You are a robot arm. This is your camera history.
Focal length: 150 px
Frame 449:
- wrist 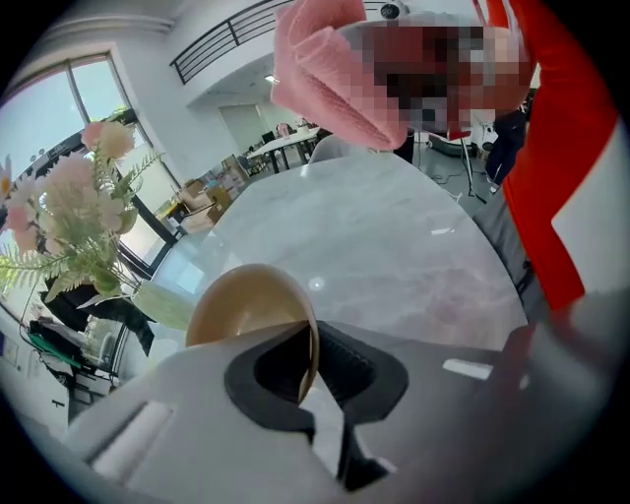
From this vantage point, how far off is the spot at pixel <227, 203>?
The spot at pixel <227, 203> sits 105.7 inches from the camera.
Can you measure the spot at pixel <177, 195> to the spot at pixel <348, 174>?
distance from the spot at pixel <177, 195> to the spot at pixel <348, 174> is roughly 127.2 inches
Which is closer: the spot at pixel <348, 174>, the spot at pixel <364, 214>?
The spot at pixel <348, 174> and the spot at pixel <364, 214> differ in depth, and the closer of them is the spot at pixel <364, 214>.
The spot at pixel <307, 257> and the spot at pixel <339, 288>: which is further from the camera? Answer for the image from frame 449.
Seen from the camera, of the spot at pixel <307, 257> and the spot at pixel <339, 288> the further one is the spot at pixel <307, 257>.
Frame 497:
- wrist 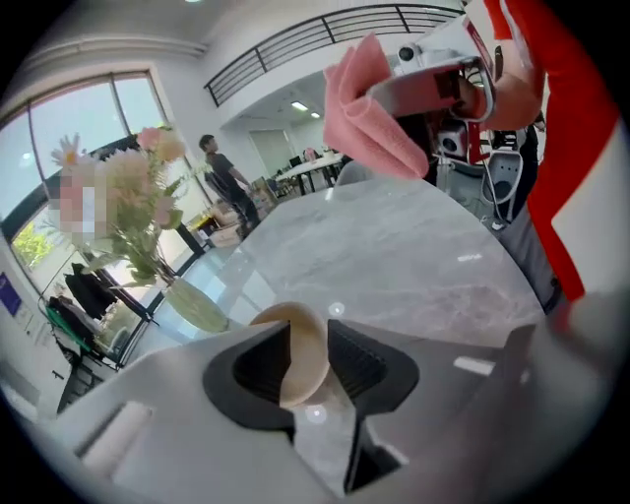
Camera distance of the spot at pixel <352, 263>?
Measured from the camera, the spot at pixel <352, 263> is 10.9 inches away.
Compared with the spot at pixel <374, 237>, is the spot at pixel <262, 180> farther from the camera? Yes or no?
yes
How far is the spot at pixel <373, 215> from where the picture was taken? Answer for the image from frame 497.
The depth of the spot at pixel <373, 215> is 14.8 inches.
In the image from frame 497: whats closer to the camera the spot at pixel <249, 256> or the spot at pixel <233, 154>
Comparing the spot at pixel <249, 256> with the spot at pixel <233, 154>, the nearer to the camera is the spot at pixel <249, 256>.
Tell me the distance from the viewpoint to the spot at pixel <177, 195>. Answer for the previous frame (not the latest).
Looking through the camera, the spot at pixel <177, 195> is about 84.4 inches away.
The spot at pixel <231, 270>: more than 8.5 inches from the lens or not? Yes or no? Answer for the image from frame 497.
yes
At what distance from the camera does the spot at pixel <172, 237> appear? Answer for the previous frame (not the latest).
From the look of it, the spot at pixel <172, 237> is 85.7 inches from the camera.
